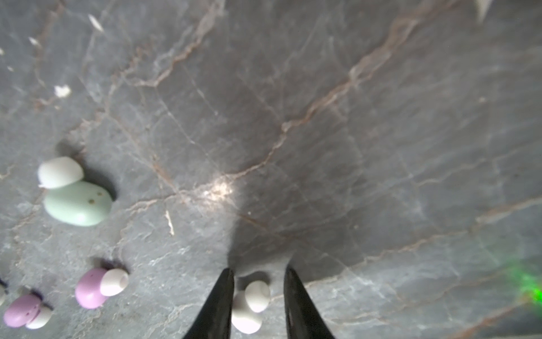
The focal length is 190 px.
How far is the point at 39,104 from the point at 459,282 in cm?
18.4

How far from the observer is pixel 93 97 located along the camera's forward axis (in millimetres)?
65

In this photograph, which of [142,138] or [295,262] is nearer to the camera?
[142,138]

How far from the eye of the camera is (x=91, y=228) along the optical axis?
0.313 feet

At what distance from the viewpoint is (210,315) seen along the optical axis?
0.064 metres

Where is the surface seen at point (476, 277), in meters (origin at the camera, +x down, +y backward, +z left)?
(0.044, -0.083, -0.095)

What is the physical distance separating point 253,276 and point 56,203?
8.8 centimetres

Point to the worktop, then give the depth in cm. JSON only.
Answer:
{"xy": [322, 132], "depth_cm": 6.2}

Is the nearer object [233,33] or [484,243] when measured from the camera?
[233,33]

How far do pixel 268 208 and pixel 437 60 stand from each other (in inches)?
2.63

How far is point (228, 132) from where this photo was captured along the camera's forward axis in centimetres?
6.5

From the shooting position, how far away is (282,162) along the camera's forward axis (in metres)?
0.068

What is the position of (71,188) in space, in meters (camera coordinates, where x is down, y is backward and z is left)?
(0.007, -0.072, 0.072)

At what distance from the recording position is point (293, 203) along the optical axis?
0.249ft

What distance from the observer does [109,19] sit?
0.054m

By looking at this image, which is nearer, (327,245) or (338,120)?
(338,120)

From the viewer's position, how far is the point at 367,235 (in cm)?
7.9

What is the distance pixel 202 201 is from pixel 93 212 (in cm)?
4.1

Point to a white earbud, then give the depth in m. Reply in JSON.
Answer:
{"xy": [251, 305], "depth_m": 0.094}
